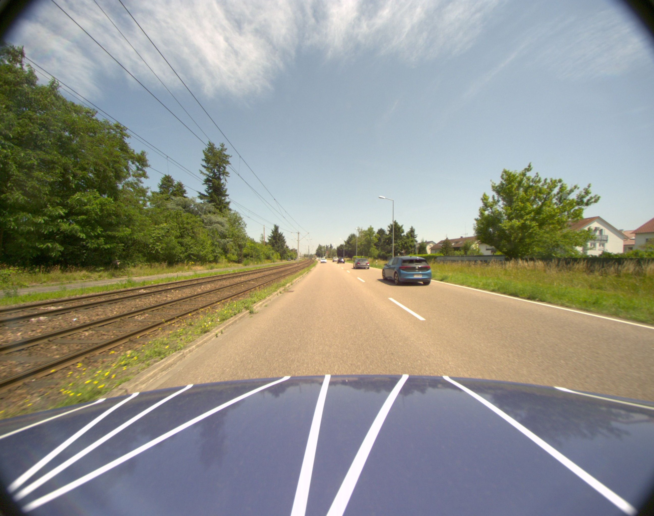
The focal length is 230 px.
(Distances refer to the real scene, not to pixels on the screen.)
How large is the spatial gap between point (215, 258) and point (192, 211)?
8.17m

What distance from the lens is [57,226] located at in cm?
1428

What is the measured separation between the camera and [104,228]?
1725 centimetres

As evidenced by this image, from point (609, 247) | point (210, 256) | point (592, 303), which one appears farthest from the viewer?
point (609, 247)

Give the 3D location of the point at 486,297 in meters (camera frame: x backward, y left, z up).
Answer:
(-8.81, -6.08, -1.42)

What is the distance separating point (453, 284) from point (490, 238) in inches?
655

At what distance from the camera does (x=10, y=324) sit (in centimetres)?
523

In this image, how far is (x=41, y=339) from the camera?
4.79 m

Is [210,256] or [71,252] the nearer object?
[71,252]

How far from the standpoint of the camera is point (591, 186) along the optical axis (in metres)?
20.5

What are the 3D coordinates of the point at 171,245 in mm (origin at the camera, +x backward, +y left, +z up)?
(-23720, 16213, 1529)

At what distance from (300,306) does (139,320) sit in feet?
14.8

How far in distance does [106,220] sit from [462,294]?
23.3 metres

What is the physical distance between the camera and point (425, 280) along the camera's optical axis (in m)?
10.2

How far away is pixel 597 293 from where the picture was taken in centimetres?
895

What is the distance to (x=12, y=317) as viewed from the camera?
636cm

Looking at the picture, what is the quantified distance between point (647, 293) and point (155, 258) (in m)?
33.0

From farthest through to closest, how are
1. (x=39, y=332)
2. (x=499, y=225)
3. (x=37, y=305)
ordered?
(x=499, y=225) → (x=37, y=305) → (x=39, y=332)

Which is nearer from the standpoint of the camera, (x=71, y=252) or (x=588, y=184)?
(x=71, y=252)

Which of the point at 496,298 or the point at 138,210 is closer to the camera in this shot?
the point at 496,298

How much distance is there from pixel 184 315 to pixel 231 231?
39.1 metres

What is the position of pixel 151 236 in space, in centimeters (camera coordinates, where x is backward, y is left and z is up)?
(-2345, 1803, 244)

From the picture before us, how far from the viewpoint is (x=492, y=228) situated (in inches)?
964
